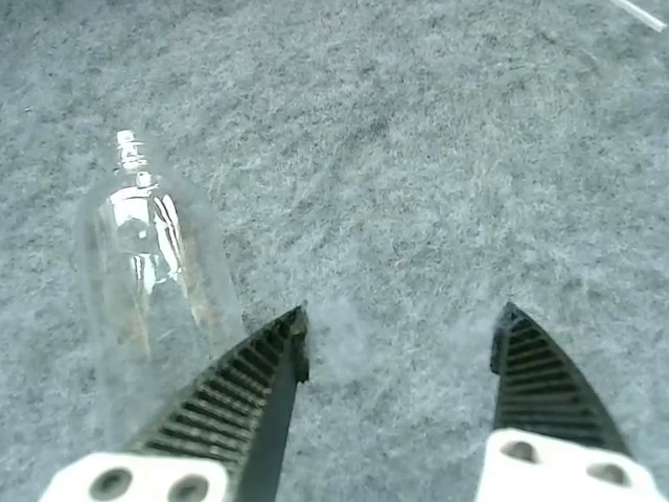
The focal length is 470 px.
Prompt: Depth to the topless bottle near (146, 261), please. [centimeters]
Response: 16.8 cm, roughly.

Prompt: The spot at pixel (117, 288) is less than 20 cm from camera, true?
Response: Yes

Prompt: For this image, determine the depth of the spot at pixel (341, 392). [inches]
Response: Approximately 5.9 in.

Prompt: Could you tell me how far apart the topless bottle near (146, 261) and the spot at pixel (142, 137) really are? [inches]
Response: 2.1 in

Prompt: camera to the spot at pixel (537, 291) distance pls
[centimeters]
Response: I'd estimate 15.4 cm.

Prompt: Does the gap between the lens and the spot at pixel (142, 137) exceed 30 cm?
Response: No

